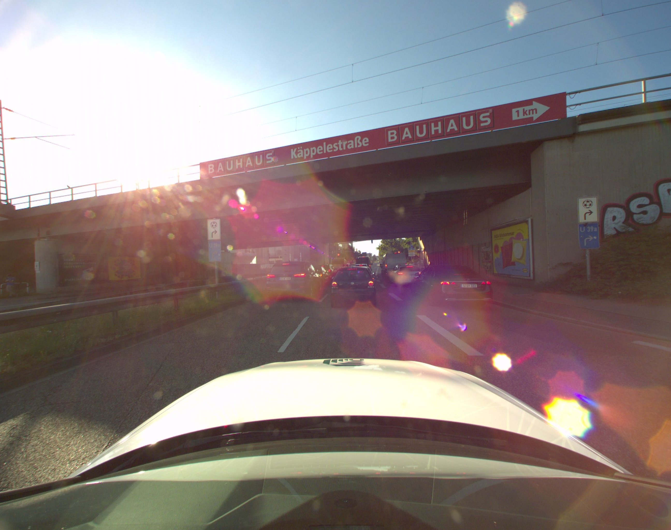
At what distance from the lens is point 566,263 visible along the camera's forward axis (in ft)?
33.0

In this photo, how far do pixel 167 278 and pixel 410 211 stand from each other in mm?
32512

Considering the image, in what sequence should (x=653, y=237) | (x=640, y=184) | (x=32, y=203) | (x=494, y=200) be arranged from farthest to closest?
(x=32, y=203) > (x=494, y=200) > (x=640, y=184) > (x=653, y=237)

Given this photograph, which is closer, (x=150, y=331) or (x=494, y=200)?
(x=150, y=331)

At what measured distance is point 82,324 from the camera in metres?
5.75

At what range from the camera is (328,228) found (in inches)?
979

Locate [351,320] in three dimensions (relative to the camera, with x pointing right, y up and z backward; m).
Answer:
(0.30, -1.53, -6.84)

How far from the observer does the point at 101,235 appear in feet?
74.4

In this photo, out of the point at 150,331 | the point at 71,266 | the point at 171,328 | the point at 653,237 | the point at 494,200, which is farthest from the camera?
the point at 71,266

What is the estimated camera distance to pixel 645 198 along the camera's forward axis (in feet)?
30.8

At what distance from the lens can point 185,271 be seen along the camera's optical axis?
120 ft

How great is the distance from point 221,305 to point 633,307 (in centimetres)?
1228

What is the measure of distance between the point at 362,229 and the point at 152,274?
86.9 ft

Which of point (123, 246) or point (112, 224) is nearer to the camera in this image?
point (112, 224)

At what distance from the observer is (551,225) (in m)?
10.2

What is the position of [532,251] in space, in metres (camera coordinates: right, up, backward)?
(8.52, 0.55, -11.14)

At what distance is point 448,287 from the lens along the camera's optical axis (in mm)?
8105

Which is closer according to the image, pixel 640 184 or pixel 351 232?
pixel 640 184

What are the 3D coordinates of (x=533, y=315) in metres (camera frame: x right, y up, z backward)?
(5.47, -1.46, -7.11)

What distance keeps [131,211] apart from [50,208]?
5.39 m

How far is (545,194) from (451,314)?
738 cm

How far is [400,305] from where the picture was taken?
9.02 m

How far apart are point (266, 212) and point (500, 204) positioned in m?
13.9
